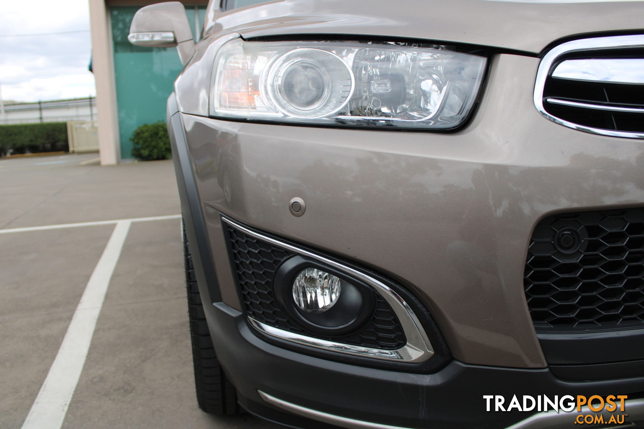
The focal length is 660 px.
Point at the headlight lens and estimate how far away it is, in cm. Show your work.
Location: (346, 83)
Edge pixels: (214, 79), (479, 87)
Size in the image = √((479 - 214)² + (87 - 79)²) = 265 px
Physical size ≈ 42.6 cm
Depth = focal length × physical size / size in the image = 660 × 42.6 / 265 = 106.1 cm
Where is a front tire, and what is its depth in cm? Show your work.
Location: (205, 352)
Edge pixels: (181, 220), (220, 413)
Size in the image = √((220 - 181)² + (413 - 220)²) = 197 px
Physical size ≈ 41.6 cm
Depth = focal length × physical size / size in the image = 660 × 41.6 / 197 = 139.4 cm
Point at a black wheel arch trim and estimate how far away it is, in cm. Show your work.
Location: (192, 207)
Edge pixels: (170, 95), (211, 301)
Size in the image = √((211 - 170)² + (301 - 95)²) = 210 px
Physical size ≈ 37.7 cm
Depth = focal length × physical size / size in the image = 660 × 37.7 / 210 = 118.5 cm
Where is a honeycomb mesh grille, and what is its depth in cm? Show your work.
Location: (268, 310)
Edge pixels: (229, 250), (400, 347)
Size in the image = √((400 - 229)² + (347 - 250)²) = 197 px
Physical size ≈ 32.3 cm
Depth = focal length × physical size / size in the image = 660 × 32.3 / 197 = 108.2 cm
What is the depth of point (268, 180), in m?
1.028
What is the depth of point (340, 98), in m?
1.065
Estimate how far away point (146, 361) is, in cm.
179.9
